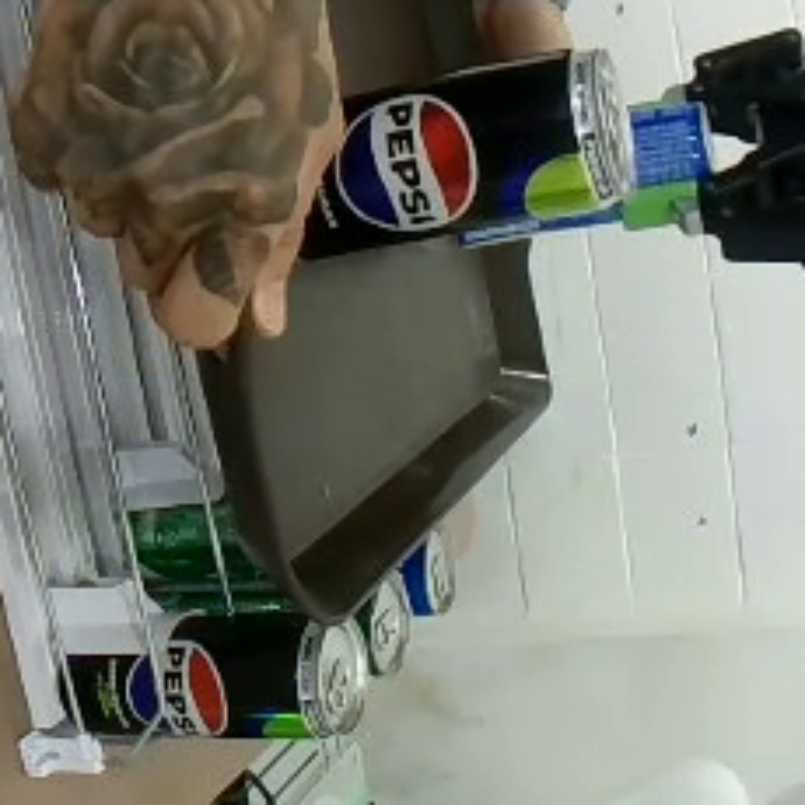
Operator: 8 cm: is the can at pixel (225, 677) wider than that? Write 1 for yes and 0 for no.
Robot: 0
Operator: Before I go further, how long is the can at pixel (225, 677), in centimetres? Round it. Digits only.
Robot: 14
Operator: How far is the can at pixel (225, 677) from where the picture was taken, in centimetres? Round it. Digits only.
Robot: 53
